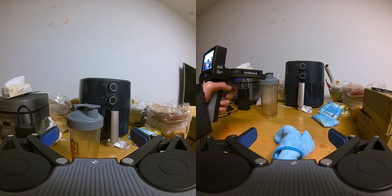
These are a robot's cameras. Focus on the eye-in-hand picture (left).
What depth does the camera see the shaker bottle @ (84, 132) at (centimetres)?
approx. 25.0 centimetres

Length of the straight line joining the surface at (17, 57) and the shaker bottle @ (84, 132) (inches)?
approx. 36.7 inches

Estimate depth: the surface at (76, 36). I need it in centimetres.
approx. 84.1 centimetres

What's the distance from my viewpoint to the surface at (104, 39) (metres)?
approx. 0.899 metres

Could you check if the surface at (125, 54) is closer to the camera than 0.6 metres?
nope

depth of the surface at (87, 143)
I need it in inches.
approx. 10.2 inches

